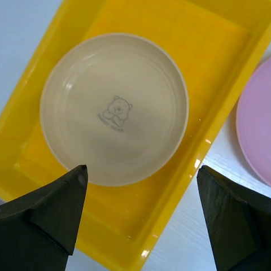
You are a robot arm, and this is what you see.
**By how much, and which way, is the bin at (218,62) off to the side of the gripper, in millimeters?**
105 mm right

**Which way, and how far, should the hand shift sideways to be centered on the cream plate at (114,107), in millimeters?**
41 mm left

**How far must the end effector move forward until its tips are level with the bin at (218,62), in millimeters?**
199 mm

**Robot self-check: advance 270 mm in gripper direction; still short of the cream plate at (114,107)?**
no

